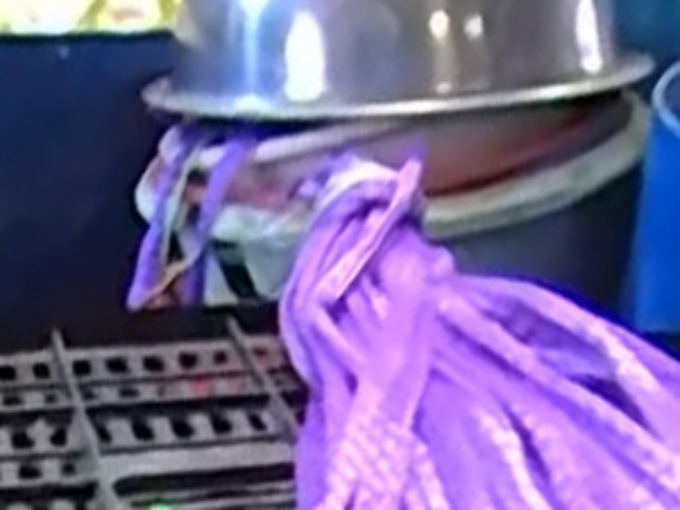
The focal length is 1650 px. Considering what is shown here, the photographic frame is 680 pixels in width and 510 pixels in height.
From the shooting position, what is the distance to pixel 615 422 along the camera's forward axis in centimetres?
62.4

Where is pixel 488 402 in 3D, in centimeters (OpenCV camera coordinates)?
(5.6, 5.5, 62.0)

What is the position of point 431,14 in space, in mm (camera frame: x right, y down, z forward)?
(70, -183, 1263)

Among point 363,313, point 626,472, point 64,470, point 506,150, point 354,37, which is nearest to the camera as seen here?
point 626,472

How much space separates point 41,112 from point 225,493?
790mm

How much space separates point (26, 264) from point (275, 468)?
2.320 ft

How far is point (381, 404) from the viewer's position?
622mm

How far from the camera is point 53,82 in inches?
54.08

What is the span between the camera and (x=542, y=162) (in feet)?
3.68

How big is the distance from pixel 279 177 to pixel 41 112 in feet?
0.88

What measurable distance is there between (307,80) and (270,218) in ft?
0.44

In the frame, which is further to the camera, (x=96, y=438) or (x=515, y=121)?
(x=515, y=121)

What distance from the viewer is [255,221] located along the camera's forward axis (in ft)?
3.91

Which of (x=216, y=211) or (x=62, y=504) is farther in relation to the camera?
(x=216, y=211)

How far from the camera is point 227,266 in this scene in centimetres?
120.5

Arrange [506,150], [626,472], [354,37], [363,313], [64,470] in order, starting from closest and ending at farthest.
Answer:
1. [626,472]
2. [64,470]
3. [363,313]
4. [506,150]
5. [354,37]

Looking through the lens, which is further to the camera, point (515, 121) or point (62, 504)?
point (515, 121)

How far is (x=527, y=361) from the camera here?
2.266 ft

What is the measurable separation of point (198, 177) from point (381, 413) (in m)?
0.67

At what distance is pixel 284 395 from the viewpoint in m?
0.73

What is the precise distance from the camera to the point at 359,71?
4.176ft

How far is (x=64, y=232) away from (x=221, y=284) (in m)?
0.18

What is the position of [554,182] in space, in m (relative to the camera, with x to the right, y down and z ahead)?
(0.143, -0.048, 1.106)
